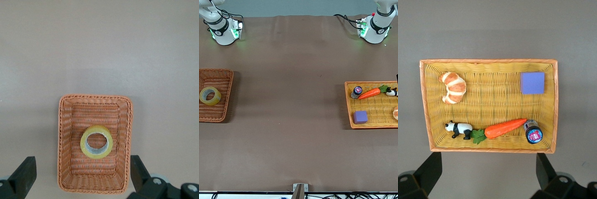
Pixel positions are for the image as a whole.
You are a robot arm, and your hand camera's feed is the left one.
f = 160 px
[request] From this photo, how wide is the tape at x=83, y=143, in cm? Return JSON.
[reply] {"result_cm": 11}
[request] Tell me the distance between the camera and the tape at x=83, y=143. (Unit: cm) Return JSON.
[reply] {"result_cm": 55}
